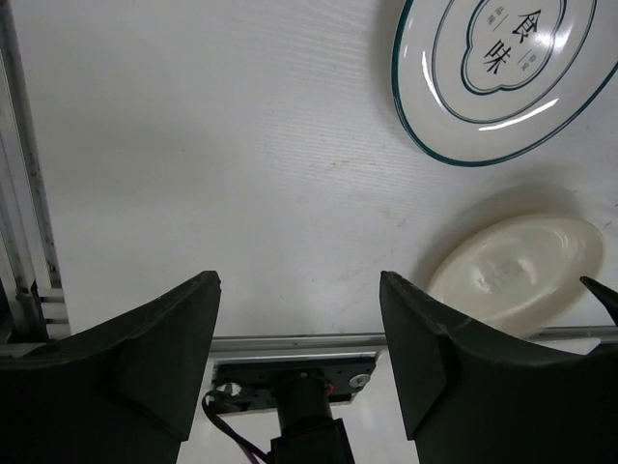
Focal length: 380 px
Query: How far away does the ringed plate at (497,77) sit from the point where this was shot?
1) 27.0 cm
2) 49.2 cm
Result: 1
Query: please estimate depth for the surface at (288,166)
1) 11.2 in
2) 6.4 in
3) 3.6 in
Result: 1
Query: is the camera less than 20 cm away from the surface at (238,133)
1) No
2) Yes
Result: 1
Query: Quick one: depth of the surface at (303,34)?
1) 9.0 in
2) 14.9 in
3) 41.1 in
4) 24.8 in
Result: 1
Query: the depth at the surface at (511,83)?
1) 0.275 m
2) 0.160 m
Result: 1
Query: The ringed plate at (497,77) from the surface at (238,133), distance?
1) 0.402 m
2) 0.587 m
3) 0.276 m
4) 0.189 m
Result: 4
